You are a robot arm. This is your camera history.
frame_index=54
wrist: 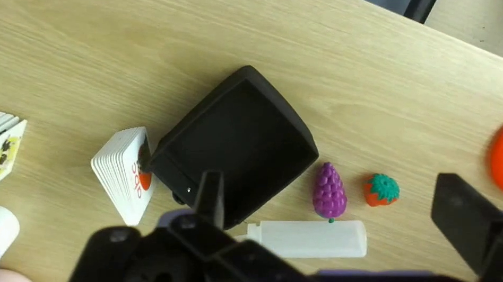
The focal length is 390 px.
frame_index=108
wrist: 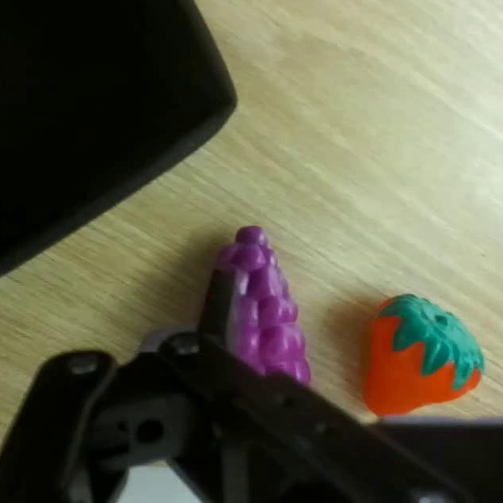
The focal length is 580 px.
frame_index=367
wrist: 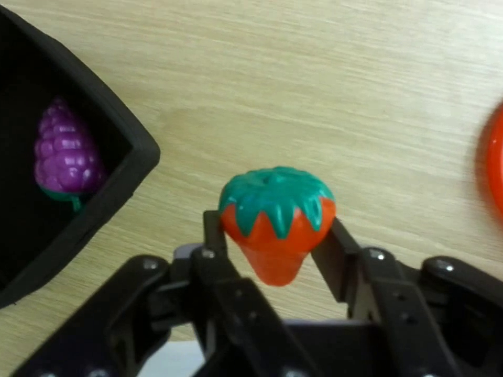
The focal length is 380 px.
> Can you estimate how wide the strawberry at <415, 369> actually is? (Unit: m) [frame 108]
For the strawberry at <415, 369>, the width is 0.042 m.
